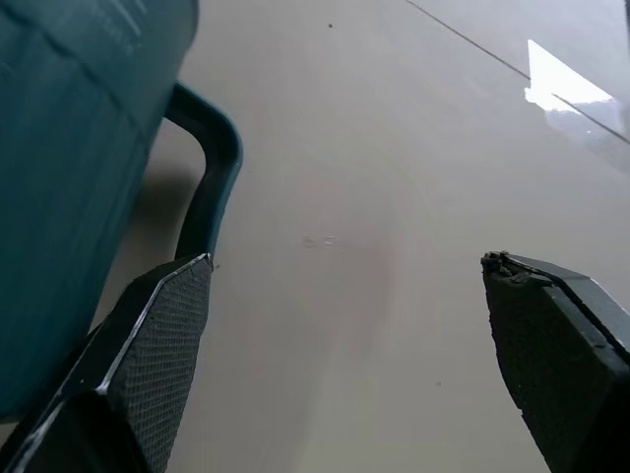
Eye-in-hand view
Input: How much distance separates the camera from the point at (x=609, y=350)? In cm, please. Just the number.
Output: 5.9
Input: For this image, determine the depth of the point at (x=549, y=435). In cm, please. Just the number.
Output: 7.0
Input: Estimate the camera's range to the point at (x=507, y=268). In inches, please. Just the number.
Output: 3.5
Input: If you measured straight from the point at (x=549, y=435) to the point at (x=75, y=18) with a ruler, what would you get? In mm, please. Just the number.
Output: 115
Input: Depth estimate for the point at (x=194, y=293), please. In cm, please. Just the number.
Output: 8.8
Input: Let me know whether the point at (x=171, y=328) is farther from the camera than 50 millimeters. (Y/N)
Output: Y
